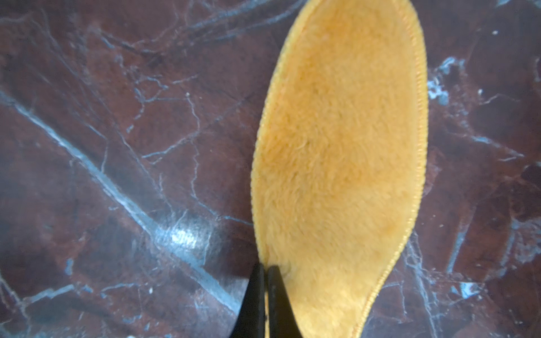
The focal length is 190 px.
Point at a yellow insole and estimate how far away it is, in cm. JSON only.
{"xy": [341, 154], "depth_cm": 8.8}
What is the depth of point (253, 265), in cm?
9.7
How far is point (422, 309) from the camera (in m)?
0.107
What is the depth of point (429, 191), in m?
0.096
